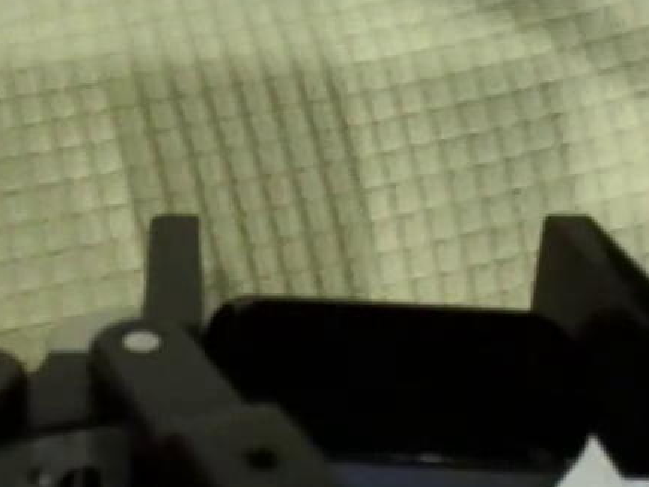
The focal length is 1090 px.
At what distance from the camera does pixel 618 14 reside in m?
0.265

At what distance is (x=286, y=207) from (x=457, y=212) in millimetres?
39

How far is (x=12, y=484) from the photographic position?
4.45 inches

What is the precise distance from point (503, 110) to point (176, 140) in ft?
0.246

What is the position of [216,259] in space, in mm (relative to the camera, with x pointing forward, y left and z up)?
(230, 23, -3)

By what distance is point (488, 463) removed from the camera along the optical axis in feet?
0.477

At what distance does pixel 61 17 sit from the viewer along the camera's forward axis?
0.237 meters

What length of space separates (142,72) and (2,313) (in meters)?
0.060

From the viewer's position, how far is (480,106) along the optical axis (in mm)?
251

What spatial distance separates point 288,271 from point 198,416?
0.132 metres

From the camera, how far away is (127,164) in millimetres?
227

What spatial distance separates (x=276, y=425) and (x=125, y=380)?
0.022 metres

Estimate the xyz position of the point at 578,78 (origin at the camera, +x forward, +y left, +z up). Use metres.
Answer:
(0.259, -0.057, 0.038)

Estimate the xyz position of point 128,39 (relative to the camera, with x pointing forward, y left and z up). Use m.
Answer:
(0.236, 0.043, 0.045)

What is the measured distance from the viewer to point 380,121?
0.244m

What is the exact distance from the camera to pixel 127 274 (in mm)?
224

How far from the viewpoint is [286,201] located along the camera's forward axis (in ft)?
0.773
